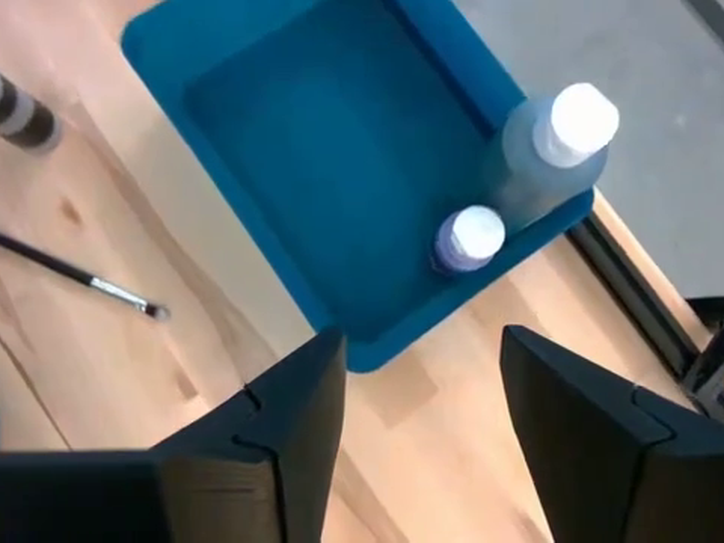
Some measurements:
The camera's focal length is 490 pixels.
How far off is the surface at (382, 418) from whoever took this picture? I need it in cm. A rough figure will do. Use a full sentence. Answer: From the viewpoint of this photo, the surface at (382, 418) is 33 cm away.
depth of the tall grey bottle seen at (549, 151)
I need it in cm. A rough figure will do. Use a full sentence. Answer: Along the camera's viewing axis, the tall grey bottle seen at (549, 151) is 20 cm out.
Report the depth value at the surface at (294, 308). I need it in cm. A rough figure will do. Use a full sentence. Answer: The distance from the camera to the surface at (294, 308) is 34 cm.
the depth at the surface at (717, 223)? I need it in cm. A rough figure will do. Use a full sentence. Answer: Along the camera's viewing axis, the surface at (717, 223) is 120 cm out.
Does the camera see the surface at (17, 162) from a shorter distance than the surface at (537, 187)? Answer: no
depth of the surface at (39, 190)
I need it in cm. A rough figure will do. Use a full sentence. Answer: The estimated depth of the surface at (39, 190) from the camera is 35 cm.
Distance of the surface at (94, 68) from the lens? I need it in cm. A rough figure will do. Use a full sentence. Answer: Along the camera's viewing axis, the surface at (94, 68) is 36 cm out.
